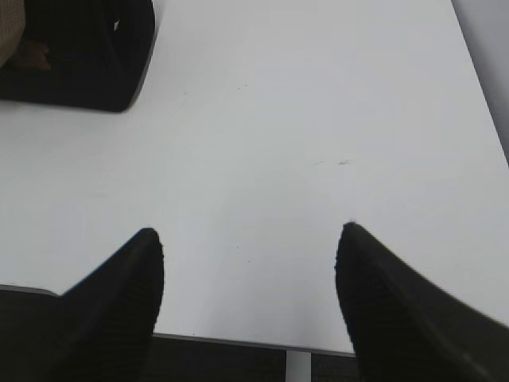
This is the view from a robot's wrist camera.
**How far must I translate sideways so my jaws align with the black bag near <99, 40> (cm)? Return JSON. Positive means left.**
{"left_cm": 13.2}

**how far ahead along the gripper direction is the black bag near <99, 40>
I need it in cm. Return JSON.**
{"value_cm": 27.6}

